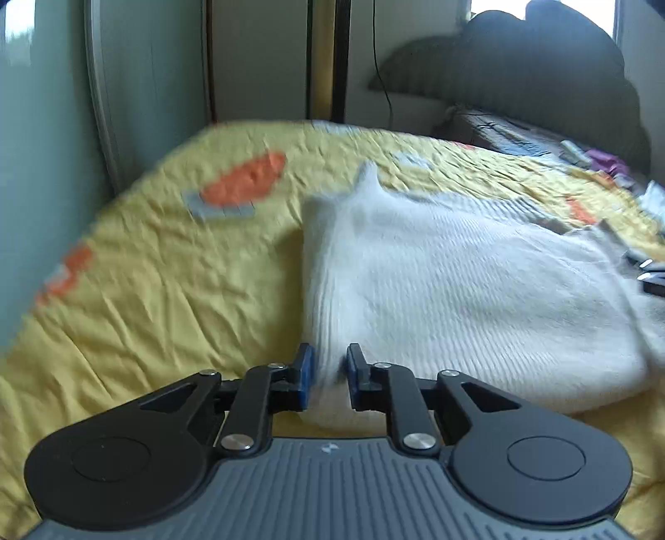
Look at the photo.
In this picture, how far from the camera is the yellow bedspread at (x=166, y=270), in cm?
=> 26 centimeters
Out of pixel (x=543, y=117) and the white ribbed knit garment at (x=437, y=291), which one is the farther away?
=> Pixel (x=543, y=117)
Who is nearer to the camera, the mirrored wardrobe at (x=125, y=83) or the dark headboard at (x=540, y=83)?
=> The mirrored wardrobe
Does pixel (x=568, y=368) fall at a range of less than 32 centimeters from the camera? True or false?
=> True
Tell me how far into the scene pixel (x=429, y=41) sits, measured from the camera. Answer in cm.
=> 105 centimeters
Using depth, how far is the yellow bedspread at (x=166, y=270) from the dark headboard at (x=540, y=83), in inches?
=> 70 inches
